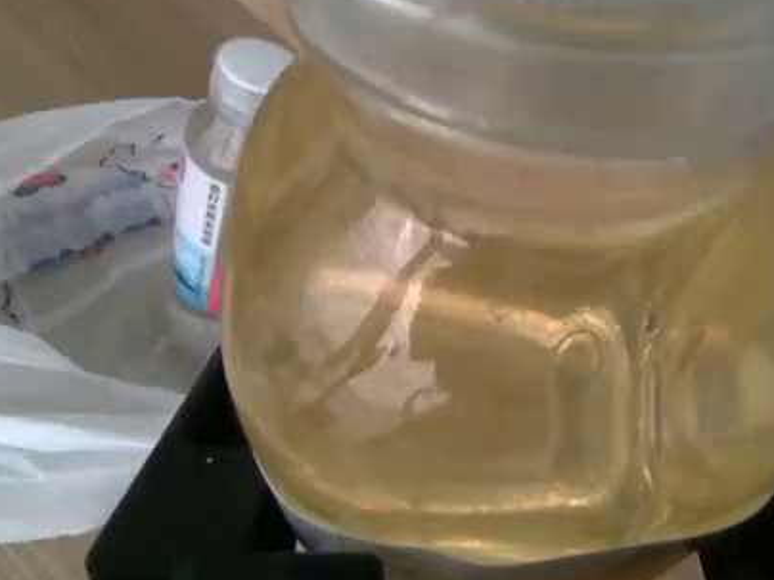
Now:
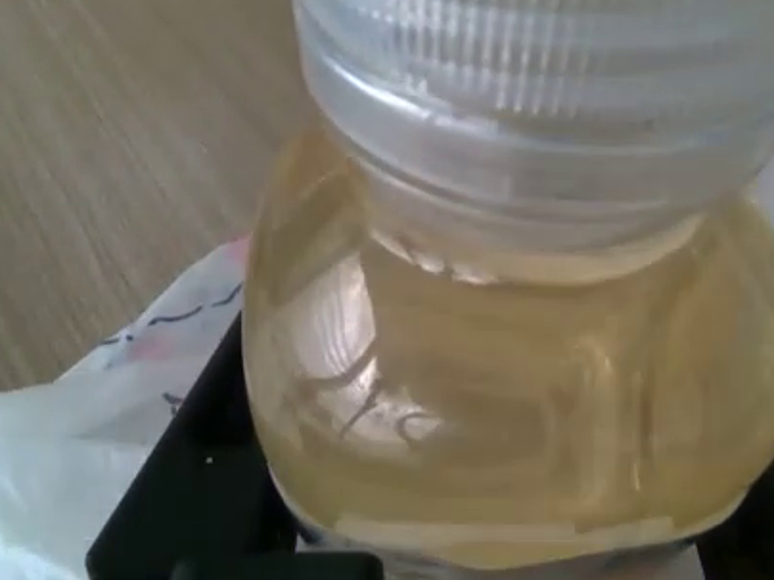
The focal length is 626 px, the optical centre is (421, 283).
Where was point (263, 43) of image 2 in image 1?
out of view
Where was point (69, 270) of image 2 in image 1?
out of view
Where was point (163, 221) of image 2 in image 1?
out of view
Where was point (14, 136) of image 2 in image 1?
out of view
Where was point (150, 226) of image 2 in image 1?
out of view
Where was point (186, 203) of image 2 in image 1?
out of view
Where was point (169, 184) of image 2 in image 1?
out of view
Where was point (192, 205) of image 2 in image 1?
out of view
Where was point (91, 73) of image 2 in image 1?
out of view
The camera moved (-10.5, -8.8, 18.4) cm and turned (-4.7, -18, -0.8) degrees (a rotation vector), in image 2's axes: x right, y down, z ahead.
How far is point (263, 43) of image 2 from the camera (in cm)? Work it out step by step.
Match in image 1: out of view, so can't triangulate
Estimated depth ≈ 35.1 cm
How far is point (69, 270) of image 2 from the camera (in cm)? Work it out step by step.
Match in image 1: out of view, so can't triangulate
Estimated depth ≈ 26.5 cm
